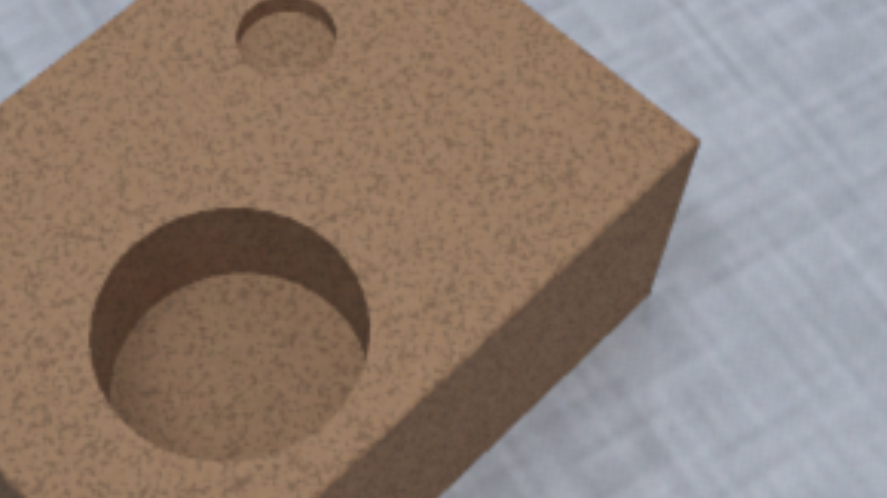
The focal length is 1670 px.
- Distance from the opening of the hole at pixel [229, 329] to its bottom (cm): 2.0 cm
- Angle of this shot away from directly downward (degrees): 28 degrees
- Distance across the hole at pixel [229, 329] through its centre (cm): 3.8 cm
